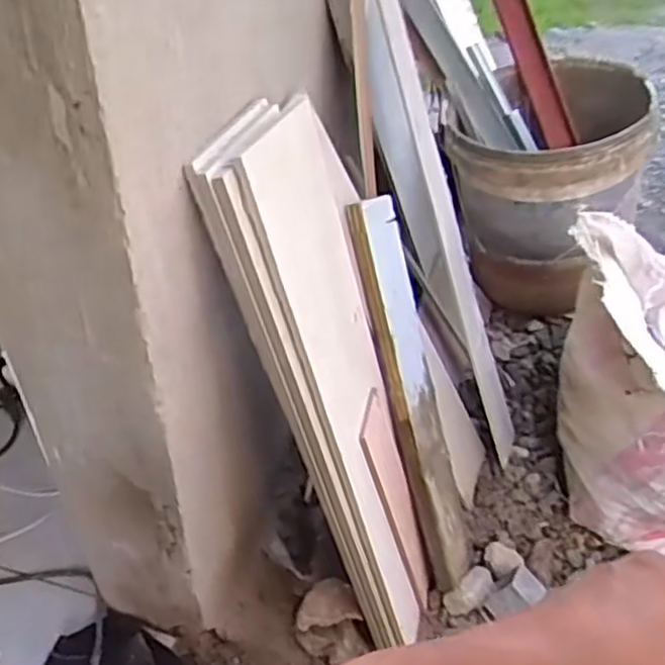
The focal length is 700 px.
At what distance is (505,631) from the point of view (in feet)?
0.831

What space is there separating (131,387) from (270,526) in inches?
14.82

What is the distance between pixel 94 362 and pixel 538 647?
37.3 cm

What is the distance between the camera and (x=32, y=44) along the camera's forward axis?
14.81 inches

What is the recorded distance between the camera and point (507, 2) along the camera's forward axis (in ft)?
3.769

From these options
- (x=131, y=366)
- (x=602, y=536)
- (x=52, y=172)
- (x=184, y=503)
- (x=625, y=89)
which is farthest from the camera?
(x=625, y=89)

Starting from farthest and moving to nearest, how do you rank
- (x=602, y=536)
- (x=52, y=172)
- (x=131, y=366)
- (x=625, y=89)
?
1. (x=625, y=89)
2. (x=602, y=536)
3. (x=131, y=366)
4. (x=52, y=172)

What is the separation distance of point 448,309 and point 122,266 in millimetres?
682

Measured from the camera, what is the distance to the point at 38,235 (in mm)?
458

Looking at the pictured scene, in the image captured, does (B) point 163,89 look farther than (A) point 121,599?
No

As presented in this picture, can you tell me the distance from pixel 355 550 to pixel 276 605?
169 mm

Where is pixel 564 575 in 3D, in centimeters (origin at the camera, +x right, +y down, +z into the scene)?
(28.6, 29.9, 85.9)

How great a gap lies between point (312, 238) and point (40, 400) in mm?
268

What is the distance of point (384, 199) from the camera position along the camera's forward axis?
800 millimetres

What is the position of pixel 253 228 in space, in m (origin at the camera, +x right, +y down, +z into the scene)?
(-0.059, -0.077, 0.521)

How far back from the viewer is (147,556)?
25.85 inches

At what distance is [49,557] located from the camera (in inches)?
31.58

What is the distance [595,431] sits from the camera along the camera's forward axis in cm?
84.2

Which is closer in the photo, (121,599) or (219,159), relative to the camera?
(219,159)

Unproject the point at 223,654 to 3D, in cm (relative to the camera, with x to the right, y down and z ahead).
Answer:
(-11.8, 34.8, 75.5)

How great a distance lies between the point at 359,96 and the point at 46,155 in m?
0.504

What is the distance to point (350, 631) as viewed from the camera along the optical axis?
2.514 ft

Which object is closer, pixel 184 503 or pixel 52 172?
pixel 52 172
